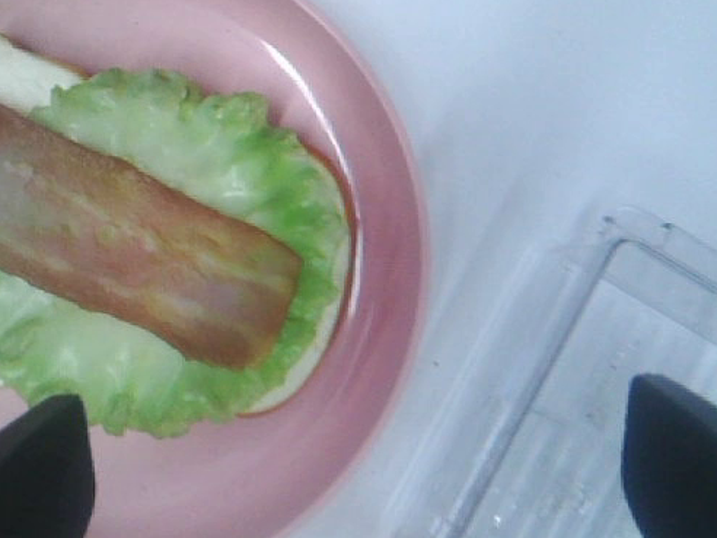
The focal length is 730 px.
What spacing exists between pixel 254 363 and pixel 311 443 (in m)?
0.042

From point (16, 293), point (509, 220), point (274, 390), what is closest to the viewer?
point (16, 293)

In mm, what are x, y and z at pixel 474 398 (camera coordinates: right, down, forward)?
(43, 49, 276)

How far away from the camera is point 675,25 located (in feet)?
0.921

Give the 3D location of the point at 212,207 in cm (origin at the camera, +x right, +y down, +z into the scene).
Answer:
(-4.5, -1.9, 22.2)

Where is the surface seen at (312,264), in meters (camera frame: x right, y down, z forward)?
(-0.015, -0.001, 0.230)

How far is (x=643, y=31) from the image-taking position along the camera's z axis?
0.913 feet

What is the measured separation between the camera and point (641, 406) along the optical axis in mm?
115

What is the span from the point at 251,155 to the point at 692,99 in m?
0.176

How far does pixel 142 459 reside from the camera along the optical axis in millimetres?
248

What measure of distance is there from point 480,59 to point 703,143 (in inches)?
3.79

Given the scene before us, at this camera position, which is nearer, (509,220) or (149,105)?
(149,105)

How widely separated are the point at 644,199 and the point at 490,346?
0.083 metres

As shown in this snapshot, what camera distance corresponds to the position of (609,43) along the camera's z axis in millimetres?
276

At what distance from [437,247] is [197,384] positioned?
0.100m

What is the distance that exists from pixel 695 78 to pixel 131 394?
237 millimetres

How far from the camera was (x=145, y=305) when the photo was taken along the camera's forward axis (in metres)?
0.216

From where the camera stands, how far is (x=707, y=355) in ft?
0.968

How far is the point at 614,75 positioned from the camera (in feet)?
0.910

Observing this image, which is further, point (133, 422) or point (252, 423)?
point (252, 423)

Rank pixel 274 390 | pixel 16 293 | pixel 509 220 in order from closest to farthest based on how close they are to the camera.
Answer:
1. pixel 16 293
2. pixel 274 390
3. pixel 509 220

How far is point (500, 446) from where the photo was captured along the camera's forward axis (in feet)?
0.917

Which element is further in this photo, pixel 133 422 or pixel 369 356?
pixel 369 356
